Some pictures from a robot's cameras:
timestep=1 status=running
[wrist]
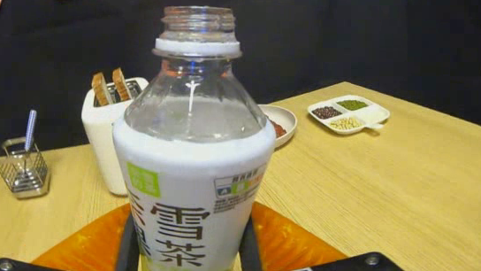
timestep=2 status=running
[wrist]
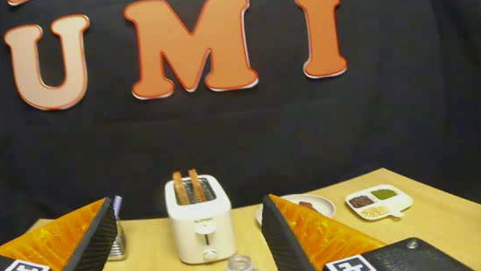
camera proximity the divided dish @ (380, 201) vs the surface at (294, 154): The divided dish @ (380, 201)
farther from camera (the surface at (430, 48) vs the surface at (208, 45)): The surface at (430, 48)
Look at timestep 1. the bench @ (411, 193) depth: 38.4 cm
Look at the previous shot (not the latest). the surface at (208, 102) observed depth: 9.3 cm
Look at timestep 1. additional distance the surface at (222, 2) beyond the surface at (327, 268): 56.1 cm
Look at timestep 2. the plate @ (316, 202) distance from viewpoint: 76.3 cm
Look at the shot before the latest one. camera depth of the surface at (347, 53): 88.6 cm
